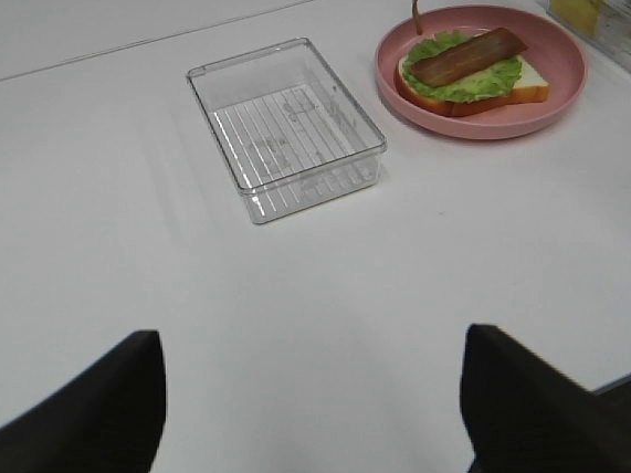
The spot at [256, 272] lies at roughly forty-four centimetres from the camera.
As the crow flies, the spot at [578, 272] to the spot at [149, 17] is fifty-nine centimetres.
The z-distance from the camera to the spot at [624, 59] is fifty-eight centimetres.
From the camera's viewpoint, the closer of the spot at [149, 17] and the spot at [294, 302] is the spot at [294, 302].
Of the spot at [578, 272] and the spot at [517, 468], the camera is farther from the spot at [578, 272].
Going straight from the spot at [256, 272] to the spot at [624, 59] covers forty-five centimetres.
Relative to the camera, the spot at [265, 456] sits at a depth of thirty-five centimetres.
